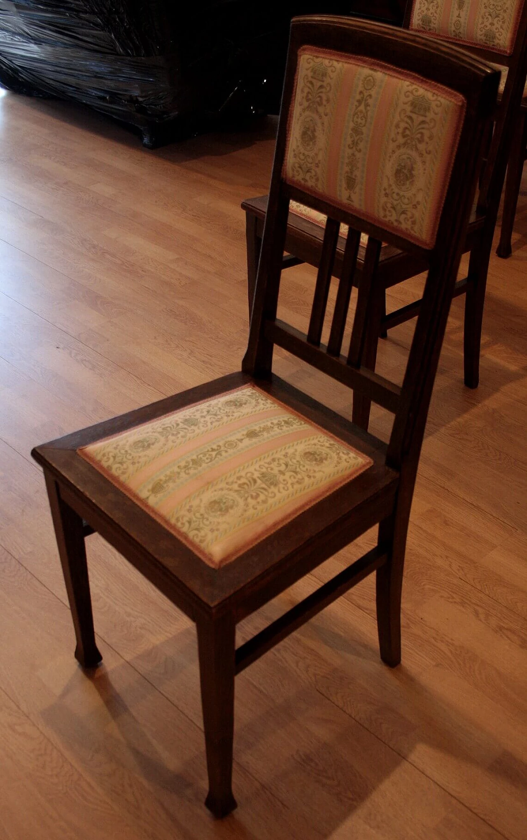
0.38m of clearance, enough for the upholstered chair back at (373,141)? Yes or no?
yes

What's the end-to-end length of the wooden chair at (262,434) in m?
approx. 1.18m

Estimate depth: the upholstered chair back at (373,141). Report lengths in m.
approx. 1.85m

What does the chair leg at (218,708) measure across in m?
approx. 0.04m

